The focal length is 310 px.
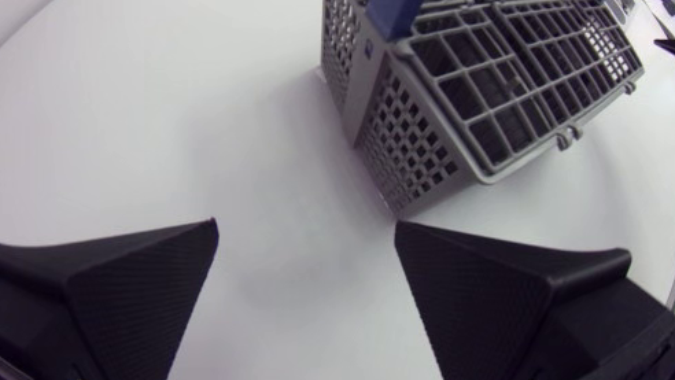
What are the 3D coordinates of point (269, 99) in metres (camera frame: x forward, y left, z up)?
(0.229, 0.052, 0.070)

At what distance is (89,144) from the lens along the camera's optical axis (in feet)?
0.670

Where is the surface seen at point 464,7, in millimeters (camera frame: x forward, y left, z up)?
(121, -63, 84)

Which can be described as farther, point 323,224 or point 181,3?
point 181,3

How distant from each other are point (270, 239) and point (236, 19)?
0.201 metres

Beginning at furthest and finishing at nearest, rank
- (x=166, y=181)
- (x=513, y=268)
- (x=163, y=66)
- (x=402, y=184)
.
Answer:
(x=163, y=66) > (x=166, y=181) > (x=402, y=184) > (x=513, y=268)

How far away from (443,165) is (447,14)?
0.226ft

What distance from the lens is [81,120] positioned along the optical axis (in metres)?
0.208

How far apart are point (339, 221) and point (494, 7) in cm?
16.3

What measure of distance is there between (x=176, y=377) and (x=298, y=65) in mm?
264

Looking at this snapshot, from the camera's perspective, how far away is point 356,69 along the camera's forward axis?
0.497 feet

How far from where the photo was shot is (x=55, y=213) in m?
0.187

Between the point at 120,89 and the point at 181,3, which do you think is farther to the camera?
the point at 181,3

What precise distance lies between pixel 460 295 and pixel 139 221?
0.709 ft

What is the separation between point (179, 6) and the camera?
247mm

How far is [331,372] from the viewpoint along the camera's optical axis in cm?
18.7

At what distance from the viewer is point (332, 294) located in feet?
0.657

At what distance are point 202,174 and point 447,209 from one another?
0.182 m

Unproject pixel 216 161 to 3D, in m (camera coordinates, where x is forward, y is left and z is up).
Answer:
(0.214, 0.088, 0.020)

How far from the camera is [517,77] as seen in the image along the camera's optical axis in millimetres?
112

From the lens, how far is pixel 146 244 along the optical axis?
0.062m

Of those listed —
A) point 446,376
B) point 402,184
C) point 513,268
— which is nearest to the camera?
point 513,268

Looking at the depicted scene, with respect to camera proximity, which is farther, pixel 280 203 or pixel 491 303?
pixel 280 203
